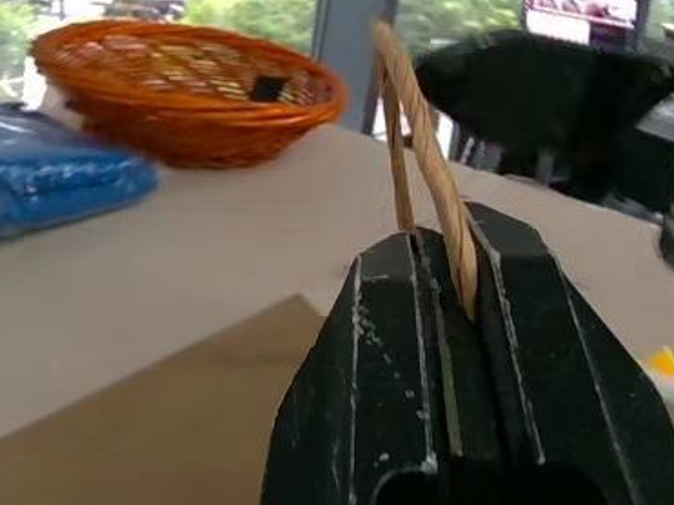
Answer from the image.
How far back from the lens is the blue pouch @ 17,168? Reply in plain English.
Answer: That's 0.441 metres.
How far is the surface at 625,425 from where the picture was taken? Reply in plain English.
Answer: Approximately 0.060 metres.
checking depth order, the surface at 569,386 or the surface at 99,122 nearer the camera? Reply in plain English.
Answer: That would be the surface at 569,386.
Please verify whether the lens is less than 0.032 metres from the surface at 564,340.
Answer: No
